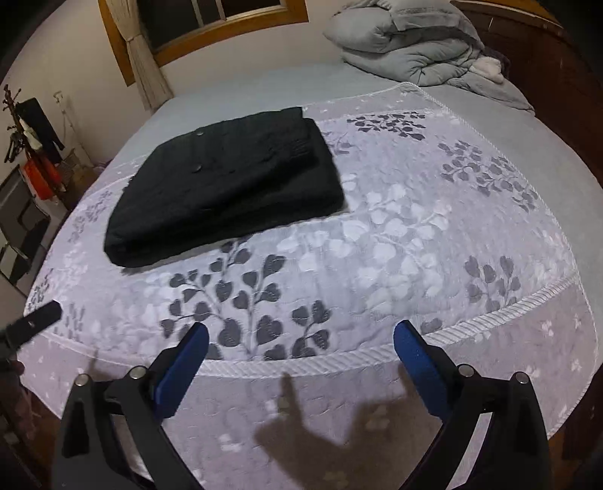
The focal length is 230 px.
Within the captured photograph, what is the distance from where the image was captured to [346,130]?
1.340ft

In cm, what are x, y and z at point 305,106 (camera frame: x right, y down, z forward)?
(1.2, -42.0, 54.6)

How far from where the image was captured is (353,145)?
36.3cm

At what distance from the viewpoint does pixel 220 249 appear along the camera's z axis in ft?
0.871

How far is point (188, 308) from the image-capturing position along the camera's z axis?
226mm

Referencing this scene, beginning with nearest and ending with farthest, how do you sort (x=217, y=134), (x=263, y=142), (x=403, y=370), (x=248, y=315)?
(x=403, y=370), (x=248, y=315), (x=263, y=142), (x=217, y=134)

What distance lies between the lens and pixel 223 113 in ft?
2.157

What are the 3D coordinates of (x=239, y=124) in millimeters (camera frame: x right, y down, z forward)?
(-92, -196, 294)

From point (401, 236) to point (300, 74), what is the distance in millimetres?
1028

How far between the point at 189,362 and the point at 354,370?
137mm

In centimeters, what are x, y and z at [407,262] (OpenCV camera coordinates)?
(10.5, 0.6, 21.3)

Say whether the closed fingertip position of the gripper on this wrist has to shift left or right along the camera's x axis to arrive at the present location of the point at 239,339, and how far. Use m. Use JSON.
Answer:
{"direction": "left", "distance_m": 0.059}

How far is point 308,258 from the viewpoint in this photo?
0.775 ft

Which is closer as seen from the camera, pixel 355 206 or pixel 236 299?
pixel 236 299

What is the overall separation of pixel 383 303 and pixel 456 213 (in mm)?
154

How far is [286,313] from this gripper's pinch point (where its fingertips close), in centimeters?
8.3

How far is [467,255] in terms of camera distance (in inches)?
7.95

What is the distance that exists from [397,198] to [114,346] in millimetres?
408

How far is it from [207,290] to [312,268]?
0.380 feet

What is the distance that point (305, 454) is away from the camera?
0.445ft

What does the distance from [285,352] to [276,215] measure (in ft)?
0.482

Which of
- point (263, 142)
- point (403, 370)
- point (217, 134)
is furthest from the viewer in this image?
point (217, 134)

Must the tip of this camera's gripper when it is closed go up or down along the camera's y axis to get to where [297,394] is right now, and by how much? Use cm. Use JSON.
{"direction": "down", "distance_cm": 7.9}

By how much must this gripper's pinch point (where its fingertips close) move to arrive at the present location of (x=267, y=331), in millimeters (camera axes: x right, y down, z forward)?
(-33, 33, 74)

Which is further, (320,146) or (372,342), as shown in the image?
(320,146)

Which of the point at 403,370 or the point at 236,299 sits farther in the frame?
the point at 236,299

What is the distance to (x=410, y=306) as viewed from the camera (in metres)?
0.192
